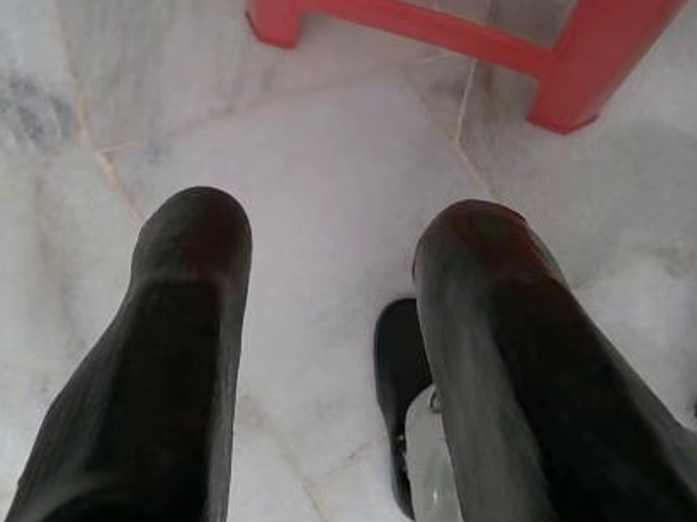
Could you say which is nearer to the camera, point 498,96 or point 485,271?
point 485,271

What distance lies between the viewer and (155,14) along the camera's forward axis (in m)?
0.658

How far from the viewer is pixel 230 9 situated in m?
0.656

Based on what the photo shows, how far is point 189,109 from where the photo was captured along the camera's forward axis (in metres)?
0.656

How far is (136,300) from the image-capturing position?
0.075 m

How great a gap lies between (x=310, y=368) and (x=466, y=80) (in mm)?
306

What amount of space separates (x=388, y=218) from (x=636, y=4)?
0.294 meters

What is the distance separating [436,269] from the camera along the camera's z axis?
0.317 feet

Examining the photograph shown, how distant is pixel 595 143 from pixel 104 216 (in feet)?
1.544

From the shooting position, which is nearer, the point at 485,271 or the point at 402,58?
the point at 485,271

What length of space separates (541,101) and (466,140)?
82mm

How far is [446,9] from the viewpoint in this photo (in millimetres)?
648

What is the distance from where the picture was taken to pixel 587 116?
610mm

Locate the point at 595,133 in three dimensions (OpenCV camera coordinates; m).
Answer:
(0.226, -0.118, 0.650)

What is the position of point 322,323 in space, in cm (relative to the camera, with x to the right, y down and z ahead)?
(-2.6, 5.8, 65.0)

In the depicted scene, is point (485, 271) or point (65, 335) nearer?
point (485, 271)

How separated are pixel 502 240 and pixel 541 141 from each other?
0.591 metres

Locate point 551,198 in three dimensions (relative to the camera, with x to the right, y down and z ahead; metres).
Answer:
(0.185, -0.059, 0.649)

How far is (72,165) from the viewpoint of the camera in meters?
0.660

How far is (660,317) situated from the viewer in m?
0.648

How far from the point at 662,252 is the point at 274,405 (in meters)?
0.379
